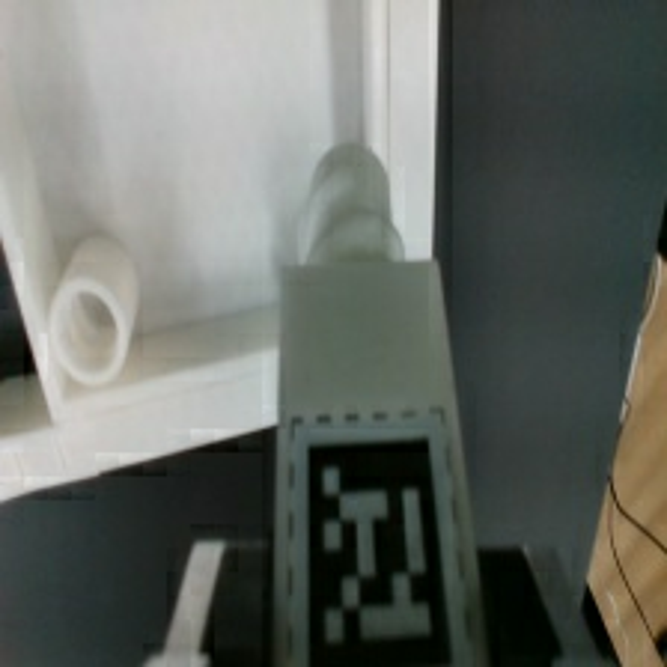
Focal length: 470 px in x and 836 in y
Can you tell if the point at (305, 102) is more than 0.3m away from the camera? No.
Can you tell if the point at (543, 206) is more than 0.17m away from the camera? Yes.
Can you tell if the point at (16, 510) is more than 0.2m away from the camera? Yes.
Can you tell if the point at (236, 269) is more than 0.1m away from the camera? Yes.
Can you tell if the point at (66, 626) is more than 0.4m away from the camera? No.
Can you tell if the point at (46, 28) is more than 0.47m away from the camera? No.
